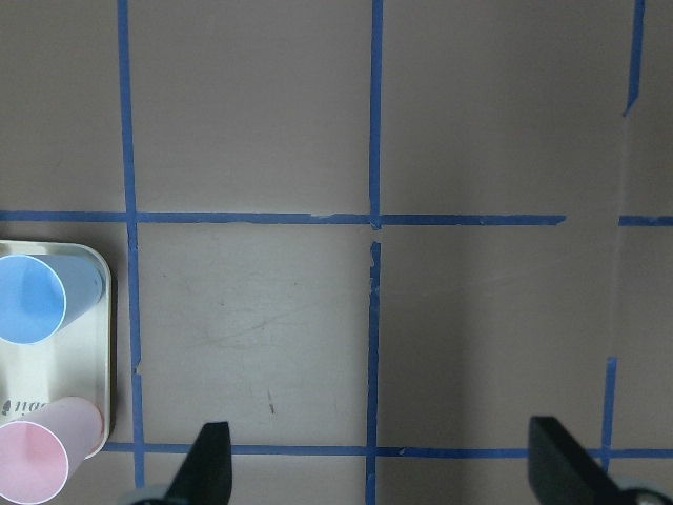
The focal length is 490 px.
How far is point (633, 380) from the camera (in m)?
0.495
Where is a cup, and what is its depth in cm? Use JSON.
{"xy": [45, 444], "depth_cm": 46.1}
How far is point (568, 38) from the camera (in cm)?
46.0
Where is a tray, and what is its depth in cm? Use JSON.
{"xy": [70, 363], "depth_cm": 49.7}
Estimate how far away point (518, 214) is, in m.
0.478
